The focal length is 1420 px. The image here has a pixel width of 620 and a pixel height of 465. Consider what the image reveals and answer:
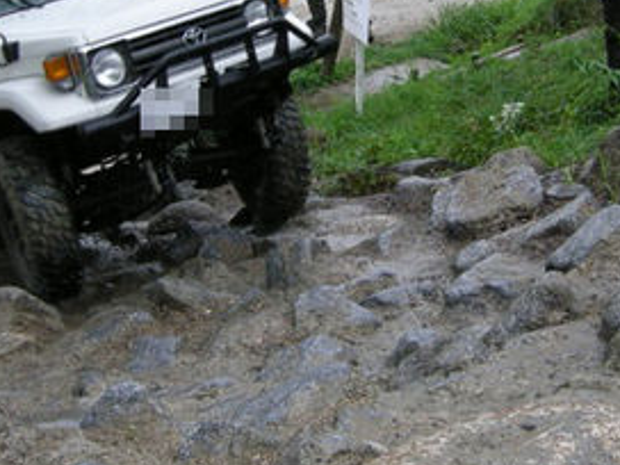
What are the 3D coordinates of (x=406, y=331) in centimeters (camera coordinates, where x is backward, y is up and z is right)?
(-599, -42, 41)

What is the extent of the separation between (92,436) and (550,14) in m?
7.57

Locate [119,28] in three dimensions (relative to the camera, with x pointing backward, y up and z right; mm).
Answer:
(-7053, 1010, -941)

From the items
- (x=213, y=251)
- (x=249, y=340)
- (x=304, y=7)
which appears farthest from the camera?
(x=304, y=7)

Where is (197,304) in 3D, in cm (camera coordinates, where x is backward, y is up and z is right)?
(-724, -36, -57)

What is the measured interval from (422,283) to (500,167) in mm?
1500

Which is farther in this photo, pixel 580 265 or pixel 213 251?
pixel 213 251

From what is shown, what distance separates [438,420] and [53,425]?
167 centimetres

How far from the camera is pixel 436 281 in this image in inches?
265

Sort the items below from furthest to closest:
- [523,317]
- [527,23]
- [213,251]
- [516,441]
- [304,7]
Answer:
1. [304,7]
2. [527,23]
3. [213,251]
4. [523,317]
5. [516,441]

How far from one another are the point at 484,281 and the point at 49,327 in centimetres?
236

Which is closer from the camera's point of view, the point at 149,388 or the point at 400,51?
the point at 149,388

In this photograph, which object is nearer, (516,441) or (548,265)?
(516,441)

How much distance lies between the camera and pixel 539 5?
482 inches

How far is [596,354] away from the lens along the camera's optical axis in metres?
4.98

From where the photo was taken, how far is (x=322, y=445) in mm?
4590

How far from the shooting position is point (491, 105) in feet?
31.5

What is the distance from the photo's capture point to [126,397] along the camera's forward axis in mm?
5620

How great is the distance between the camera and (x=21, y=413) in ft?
19.6

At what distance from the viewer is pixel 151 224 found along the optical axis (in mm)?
9274

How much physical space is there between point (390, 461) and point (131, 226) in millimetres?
5261

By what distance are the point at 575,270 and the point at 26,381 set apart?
2524mm

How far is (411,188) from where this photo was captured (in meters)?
8.48
